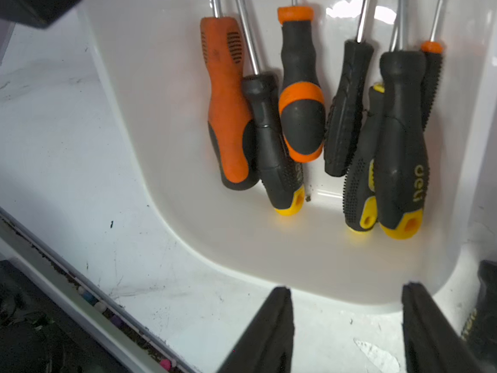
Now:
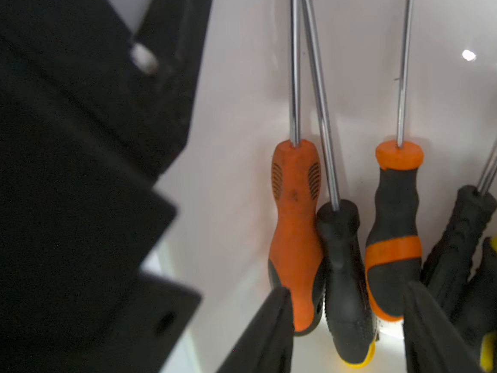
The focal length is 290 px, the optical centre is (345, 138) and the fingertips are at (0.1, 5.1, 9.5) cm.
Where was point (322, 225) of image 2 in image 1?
[245, 83]
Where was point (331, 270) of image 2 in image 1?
[256, 125]
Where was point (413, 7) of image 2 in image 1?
out of view
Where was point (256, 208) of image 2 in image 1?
[192, 79]
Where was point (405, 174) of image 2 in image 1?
[300, 27]
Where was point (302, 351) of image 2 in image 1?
[243, 205]
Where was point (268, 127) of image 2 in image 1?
[197, 8]
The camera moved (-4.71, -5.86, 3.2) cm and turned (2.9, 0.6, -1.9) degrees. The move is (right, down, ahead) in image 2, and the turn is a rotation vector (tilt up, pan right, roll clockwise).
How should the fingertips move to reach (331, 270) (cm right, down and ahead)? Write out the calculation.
Match in image 1: (256, 125)
Lens distortion: small
Corrected for the turn = (256, 125) rotated by (-2.9, -0.6, 1.9) degrees = (253, 137)
Parallax in y = 137 − 270 = -133 px
Pixels from centre = 137 − 138 = -1 px
Depth = (focal length × move down − pixels from centre × move ahead) ÷ parallax = (290 × (-5.86) − (-1) × 3.2) ÷ (-133) = (-1699.4 − (-3.2)) ÷ (-133) = -1696.2 ÷ (-133) = 12.8 cm
Right of the camera ≈ -0.6 cm
Down from the camera ≈ 5.4 cm
Offset = (right, down, depth) − fingertips = (-0.6, 5.4, 12.8) − (0.1, 5.1, 9.5) = (-0.7, 0.3, 3.3) cm
Would the fingertips close on that exact spot? no
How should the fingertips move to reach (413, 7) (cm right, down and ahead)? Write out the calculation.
Match in image 1: out of view, so can't triangulate
Depth ≈ 10.9 cm
Right of the camera ≈ 2.6 cm
Down from the camera ≈ -4.6 cm
Offset = (right, down, depth) − fingertips = (2.6, -4.6, 10.9) − (0.1, 5.1, 9.5) = (2.5, -9.7, 1.4) cm
Would the fingertips close on that exact spot? no
